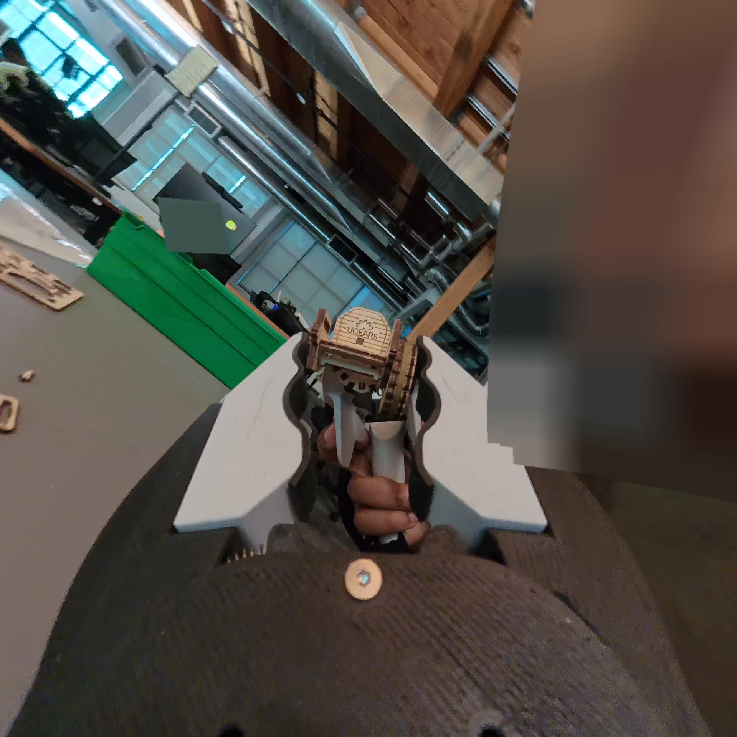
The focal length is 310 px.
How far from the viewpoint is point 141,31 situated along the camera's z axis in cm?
404.7

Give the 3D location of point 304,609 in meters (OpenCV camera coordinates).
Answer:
(-0.010, 0.036, 0.047)

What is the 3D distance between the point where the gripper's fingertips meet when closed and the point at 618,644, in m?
0.13

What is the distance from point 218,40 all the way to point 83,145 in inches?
134.29

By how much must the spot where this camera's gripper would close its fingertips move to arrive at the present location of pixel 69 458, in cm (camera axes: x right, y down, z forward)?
(-16.0, 6.3, 1.2)

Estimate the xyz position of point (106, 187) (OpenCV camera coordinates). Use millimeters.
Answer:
(-3614, -2506, 4272)

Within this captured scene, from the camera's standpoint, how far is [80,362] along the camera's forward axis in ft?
0.80

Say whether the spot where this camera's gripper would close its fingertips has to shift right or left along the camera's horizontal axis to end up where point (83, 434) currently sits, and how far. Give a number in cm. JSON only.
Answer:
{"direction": "left", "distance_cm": 17.1}

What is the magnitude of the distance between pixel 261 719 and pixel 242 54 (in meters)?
6.14

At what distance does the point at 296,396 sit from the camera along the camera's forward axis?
99 mm

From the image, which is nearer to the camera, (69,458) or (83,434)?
(69,458)

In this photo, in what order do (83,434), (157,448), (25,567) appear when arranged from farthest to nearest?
(157,448) → (83,434) → (25,567)

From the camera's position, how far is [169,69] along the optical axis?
4.29 metres

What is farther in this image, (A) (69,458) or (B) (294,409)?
(A) (69,458)

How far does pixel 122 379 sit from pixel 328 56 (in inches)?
126.02

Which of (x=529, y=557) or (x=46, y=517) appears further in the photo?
(x=46, y=517)

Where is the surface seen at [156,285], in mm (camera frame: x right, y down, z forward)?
(-301, -118, 437)

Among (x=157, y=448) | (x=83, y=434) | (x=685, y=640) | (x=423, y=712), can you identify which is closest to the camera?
(x=423, y=712)

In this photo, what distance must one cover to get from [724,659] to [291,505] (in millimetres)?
201

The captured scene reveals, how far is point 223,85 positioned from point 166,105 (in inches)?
107.18

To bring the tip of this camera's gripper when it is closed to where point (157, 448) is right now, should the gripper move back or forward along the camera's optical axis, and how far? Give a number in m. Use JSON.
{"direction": "forward", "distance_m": 0.073}

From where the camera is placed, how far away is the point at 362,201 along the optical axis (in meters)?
4.62

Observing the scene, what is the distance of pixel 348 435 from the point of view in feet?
0.68

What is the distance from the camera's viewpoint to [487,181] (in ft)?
8.16

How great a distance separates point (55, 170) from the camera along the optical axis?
176.5 cm

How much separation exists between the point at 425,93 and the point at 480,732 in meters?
3.95

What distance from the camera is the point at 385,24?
2.78 meters
